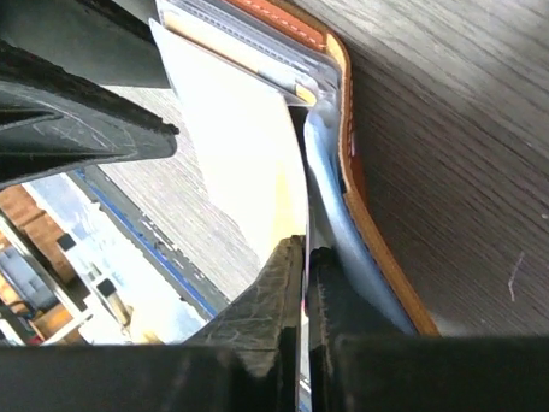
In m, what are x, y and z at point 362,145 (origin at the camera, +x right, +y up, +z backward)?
(0.024, 0.016, -0.139)

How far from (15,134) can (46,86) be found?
29 millimetres

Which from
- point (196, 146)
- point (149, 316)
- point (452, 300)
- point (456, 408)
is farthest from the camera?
point (149, 316)

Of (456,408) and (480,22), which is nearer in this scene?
(456,408)

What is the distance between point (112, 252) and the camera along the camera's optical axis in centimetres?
64.9

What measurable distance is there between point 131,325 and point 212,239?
0.781 meters

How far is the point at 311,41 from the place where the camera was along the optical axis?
0.123 m

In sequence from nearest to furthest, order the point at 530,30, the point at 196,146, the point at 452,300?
1. the point at 530,30
2. the point at 452,300
3. the point at 196,146

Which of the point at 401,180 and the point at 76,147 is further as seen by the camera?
the point at 76,147

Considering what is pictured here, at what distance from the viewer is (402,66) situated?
0.360ft

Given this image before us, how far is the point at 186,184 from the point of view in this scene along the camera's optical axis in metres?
0.279

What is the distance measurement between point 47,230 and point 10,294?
0.523 m

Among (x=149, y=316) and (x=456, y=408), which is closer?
(x=456, y=408)

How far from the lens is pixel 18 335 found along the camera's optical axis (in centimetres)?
363.7

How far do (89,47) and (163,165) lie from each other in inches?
4.55

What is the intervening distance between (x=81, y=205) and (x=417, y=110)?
54.1 cm

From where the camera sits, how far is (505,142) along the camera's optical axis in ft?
0.333

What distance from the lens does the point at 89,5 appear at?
165 mm

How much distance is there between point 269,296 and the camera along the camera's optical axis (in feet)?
0.331

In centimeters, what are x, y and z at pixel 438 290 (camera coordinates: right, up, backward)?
(5.0, -2.6, -15.6)

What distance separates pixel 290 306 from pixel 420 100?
5.3 centimetres

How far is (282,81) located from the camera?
13.2cm

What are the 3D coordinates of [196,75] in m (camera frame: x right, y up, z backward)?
(-0.022, 0.038, -0.154)
